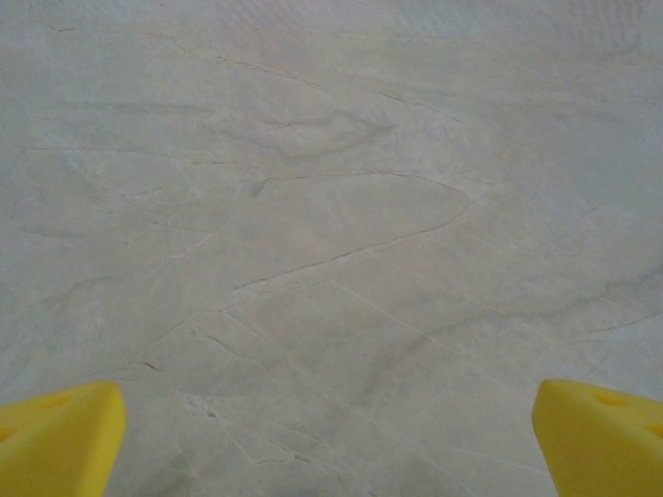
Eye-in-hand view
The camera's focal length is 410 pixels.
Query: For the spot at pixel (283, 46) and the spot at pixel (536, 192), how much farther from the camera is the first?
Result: 5.6cm
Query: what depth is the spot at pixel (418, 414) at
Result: 13.7cm
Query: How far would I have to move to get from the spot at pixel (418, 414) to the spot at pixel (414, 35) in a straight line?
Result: 25.1cm
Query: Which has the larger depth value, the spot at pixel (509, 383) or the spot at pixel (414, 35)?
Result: the spot at pixel (414, 35)
